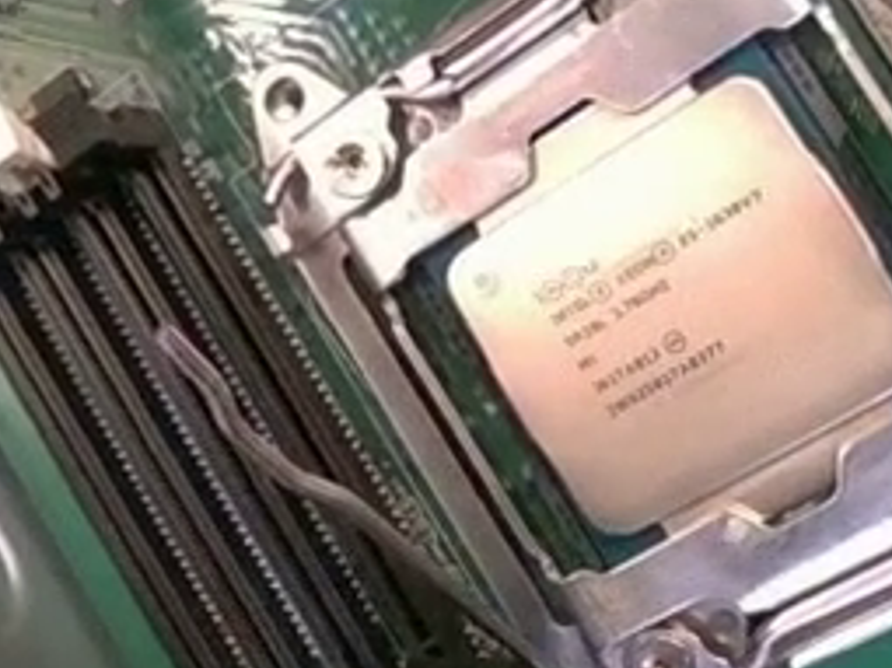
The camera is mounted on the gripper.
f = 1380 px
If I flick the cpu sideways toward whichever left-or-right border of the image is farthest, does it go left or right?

left

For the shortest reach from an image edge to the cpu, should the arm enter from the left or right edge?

right

